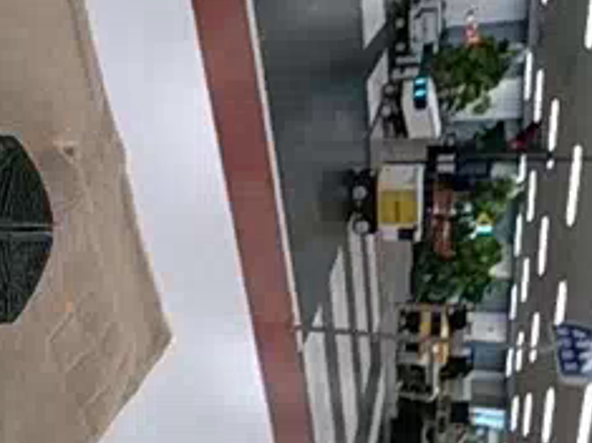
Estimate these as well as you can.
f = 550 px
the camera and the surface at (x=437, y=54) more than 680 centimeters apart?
Yes.

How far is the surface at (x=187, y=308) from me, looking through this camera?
50 centimeters.

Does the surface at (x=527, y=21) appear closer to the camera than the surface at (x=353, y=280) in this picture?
No.

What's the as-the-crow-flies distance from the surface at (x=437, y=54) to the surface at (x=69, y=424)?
953 centimeters.

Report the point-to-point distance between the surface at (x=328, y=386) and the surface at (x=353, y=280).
135 centimeters.

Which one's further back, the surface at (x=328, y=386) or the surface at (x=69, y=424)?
The surface at (x=328, y=386).

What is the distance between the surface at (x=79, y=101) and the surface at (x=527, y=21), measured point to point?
1587 centimeters.

